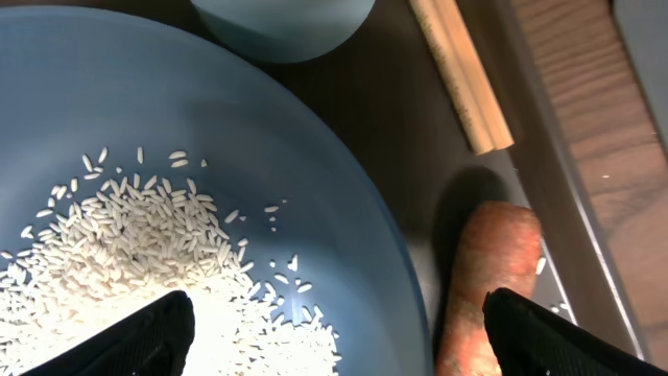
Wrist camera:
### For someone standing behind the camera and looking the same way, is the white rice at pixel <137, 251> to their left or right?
left

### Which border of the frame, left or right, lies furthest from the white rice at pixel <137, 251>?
right

